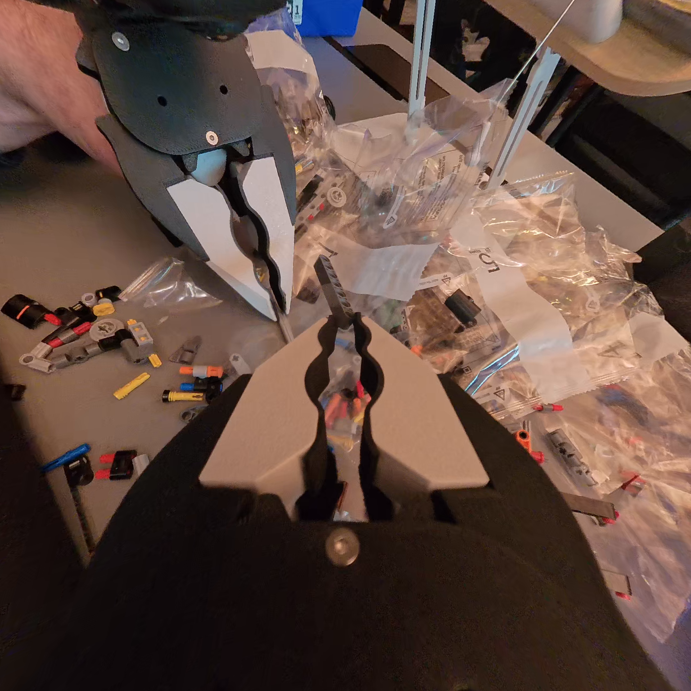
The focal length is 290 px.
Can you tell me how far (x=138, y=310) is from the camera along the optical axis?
207mm

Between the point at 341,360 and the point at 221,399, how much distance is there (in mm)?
139

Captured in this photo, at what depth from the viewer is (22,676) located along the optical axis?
0.110 m

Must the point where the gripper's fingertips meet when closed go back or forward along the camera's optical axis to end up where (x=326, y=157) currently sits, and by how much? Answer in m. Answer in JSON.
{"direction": "forward", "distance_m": 0.155}

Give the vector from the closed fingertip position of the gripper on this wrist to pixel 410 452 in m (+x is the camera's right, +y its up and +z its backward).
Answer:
(0.015, -0.041, 0.083)

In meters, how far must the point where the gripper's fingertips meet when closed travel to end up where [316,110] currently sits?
0.283

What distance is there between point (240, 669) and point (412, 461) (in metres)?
0.045

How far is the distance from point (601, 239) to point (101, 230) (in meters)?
0.438

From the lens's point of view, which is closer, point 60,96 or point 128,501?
point 128,501

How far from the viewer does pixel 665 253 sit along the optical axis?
1.030 ft

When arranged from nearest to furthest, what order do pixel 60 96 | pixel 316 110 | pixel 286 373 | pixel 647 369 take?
pixel 286 373, pixel 60 96, pixel 647 369, pixel 316 110

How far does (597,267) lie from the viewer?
27.0 centimetres

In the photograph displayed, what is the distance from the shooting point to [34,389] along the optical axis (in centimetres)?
17.3

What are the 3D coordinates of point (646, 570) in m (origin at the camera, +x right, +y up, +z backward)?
(0.179, -0.134, -0.172)

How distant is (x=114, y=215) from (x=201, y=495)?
0.277m

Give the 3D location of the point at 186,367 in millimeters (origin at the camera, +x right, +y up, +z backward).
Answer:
(-100, -14, -183)

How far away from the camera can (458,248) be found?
0.802ft

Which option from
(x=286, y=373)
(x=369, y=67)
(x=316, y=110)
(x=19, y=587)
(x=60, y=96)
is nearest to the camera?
(x=286, y=373)

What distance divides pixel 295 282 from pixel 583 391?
0.752 ft

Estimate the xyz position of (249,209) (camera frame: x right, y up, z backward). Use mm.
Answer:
(-58, 82, -175)

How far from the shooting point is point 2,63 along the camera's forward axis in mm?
143

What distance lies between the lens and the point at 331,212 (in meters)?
0.269

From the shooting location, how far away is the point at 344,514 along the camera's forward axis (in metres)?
0.173

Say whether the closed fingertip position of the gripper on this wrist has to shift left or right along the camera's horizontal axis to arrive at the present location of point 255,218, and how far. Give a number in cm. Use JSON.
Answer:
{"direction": "left", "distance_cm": 5.7}

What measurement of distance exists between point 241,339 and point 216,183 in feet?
0.340

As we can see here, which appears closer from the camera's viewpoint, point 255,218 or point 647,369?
point 255,218

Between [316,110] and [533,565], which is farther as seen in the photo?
[316,110]
